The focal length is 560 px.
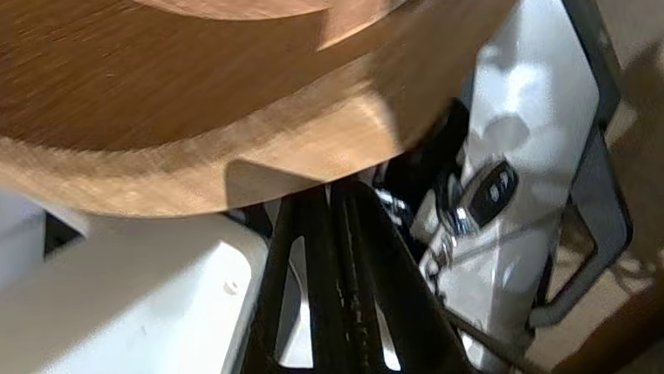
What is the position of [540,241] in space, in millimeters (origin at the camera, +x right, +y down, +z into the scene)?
(181, 48, 521)

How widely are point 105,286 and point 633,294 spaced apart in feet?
2.323

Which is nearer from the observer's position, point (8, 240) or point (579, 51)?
point (8, 240)

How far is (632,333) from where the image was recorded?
78.0 centimetres

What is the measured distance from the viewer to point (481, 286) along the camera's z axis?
538 mm

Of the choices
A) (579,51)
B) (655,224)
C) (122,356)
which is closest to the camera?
(122,356)

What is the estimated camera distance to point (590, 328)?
0.805 meters

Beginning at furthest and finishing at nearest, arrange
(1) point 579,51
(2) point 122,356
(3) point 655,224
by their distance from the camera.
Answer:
(3) point 655,224 → (1) point 579,51 → (2) point 122,356

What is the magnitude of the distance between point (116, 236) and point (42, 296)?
5.3cm

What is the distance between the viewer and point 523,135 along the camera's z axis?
46.5 cm

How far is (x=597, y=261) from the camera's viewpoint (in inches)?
20.31

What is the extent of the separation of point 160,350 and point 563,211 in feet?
1.209

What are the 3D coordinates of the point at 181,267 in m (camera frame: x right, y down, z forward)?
(-0.072, 0.038, 0.261)

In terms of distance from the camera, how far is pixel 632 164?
0.677 m

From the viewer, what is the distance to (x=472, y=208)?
13.66 inches

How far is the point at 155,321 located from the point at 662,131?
59.8cm

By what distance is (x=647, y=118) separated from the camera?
64.7 centimetres

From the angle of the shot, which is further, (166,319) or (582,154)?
(582,154)

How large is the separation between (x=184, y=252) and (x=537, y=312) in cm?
41.7

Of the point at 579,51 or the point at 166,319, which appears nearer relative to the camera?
the point at 166,319

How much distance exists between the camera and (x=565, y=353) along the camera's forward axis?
840 mm

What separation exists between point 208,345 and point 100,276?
9.6 cm

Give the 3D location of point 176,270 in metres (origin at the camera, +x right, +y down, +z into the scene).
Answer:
(-0.073, 0.039, 0.259)
